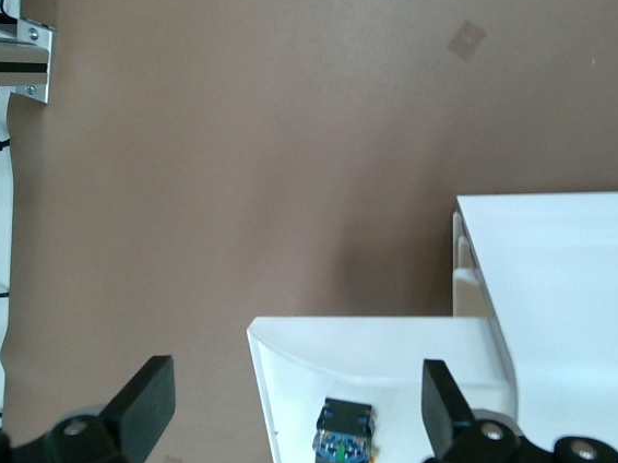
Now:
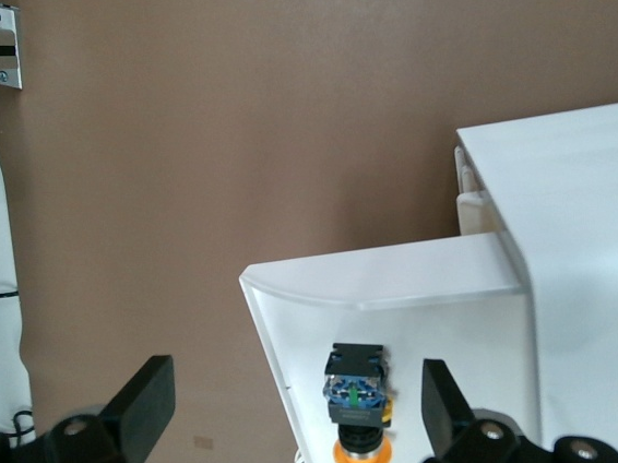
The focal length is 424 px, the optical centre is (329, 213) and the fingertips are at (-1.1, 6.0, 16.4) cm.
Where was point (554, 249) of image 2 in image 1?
[539, 355]
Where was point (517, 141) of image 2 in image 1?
[512, 221]
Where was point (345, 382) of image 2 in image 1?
[334, 439]
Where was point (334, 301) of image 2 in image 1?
[331, 368]
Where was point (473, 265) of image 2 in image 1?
[464, 352]
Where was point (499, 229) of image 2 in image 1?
[490, 316]
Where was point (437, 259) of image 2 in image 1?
[431, 339]
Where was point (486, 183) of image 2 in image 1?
[480, 265]
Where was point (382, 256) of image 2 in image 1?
[380, 326]
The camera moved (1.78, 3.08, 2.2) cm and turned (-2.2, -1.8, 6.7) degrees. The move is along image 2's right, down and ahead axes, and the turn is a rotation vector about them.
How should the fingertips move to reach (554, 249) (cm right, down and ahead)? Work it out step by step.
Same point in image 1: (539, 355)
Lens distortion: small
With the camera's turn undone = (539, 355) rotated by (2.2, 1.8, -6.7) degrees = (568, 313)
Shift in y = 313 - 249 = 64 px
Pixels from centre = 313 - 213 = 100 px
Depth = (focal length × move down - pixels from centre × move ahead) / shift = (424 × 3.08 - 100 × 2.2) / 64 = (1305.92 - 220) / 64 = 1085.92 / 64 = 17.0 cm
Right of the camera = (x - centre x) × depth / focal length = (554 - 329) × 17.0 / 424 = 9.0 cm
Down from the camera = (y - centre y) × depth / focal length = (249 - 213) × 17.0 / 424 = 1.4 cm
Offset = (right, down, depth) - fingertips = (9.0, 1.4, 17.0) - (-1.1, 6.0, 16.4) = (10.1, -4.6, 0.6) cm
If I closed now, would that point be between the fingertips? no
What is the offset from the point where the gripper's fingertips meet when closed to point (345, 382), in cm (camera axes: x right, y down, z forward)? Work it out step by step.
Same point in image 1: (334, 439)
Lens distortion: small
With the camera's turn undone = (334, 439) rotated by (2.2, 1.8, -6.7) degrees = (372, 416)
Shift in y = 416 - 382 = 34 px
Pixels from centre = 416 - 213 = 203 px
Depth = (focal length × move down - pixels from centre × move ahead) / shift = (424 × 3.08 - 203 × 2.2) / 34 = (1305.92 - 446.6) / 34 = 859.32 / 34 = 25.3 cm
Right of the camera = (x - centre x) × depth / focal length = (345 - 329) × 25.3 / 424 = 1.0 cm
Down from the camera = (y - centre y) × depth / focal length = (382 - 213) × 25.3 / 424 = 10.1 cm
Offset = (right, down, depth) - fingertips = (1.0, 10.1, 25.3) - (-1.1, 6.0, 16.4) = (2.1, 4.1, 8.9) cm
If I closed now, would that point be between the fingertips? no
